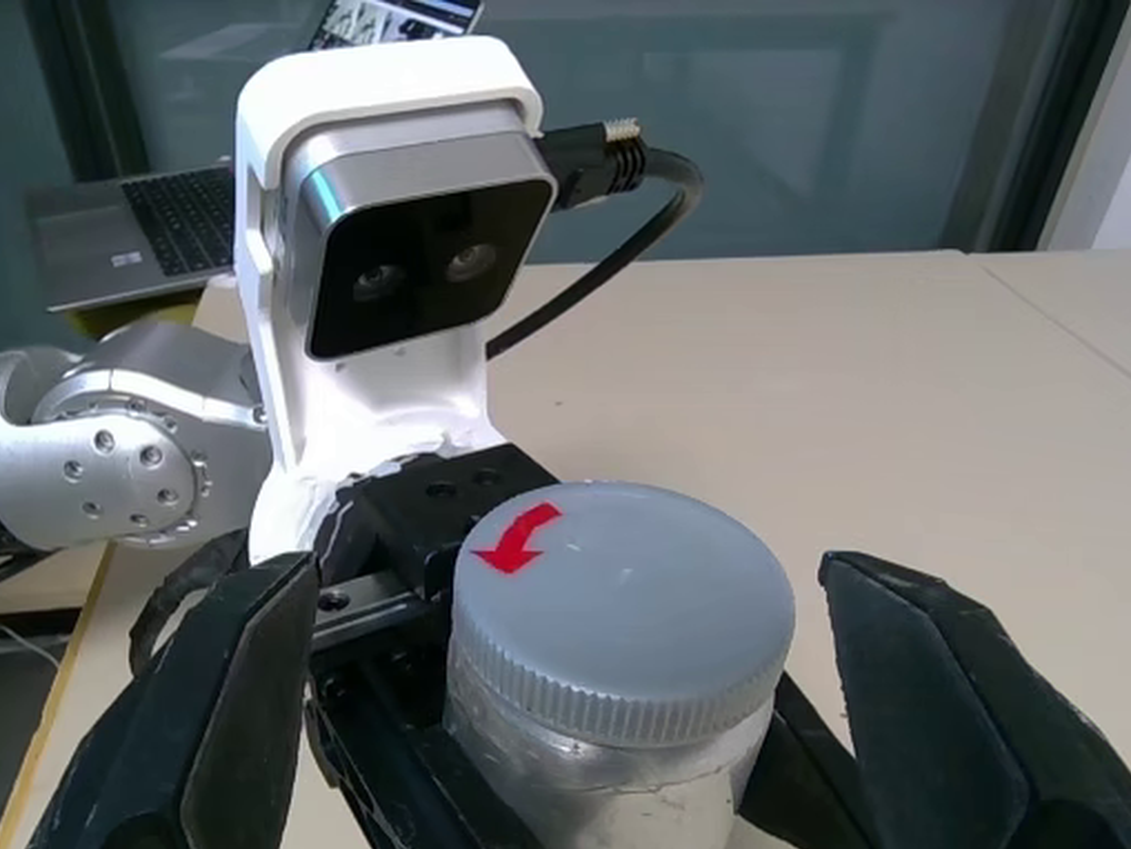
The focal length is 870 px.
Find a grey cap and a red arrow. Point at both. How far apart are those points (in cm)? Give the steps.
Grey cap: pixel (625, 616), depth ≈ 12.2 cm
Red arrow: pixel (509, 554), depth ≈ 13.2 cm
Difference in the image plane ≈ 1.8 cm
Depth difference = 13.2 - 12.2 = 1.0 cm
Total distance = √(difference in the image plane² + depth difference²) = √(1.8² + 1.0²) = 2.1 cm
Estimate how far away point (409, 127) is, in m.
0.132
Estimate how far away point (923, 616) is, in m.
0.101
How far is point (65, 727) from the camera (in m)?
0.328
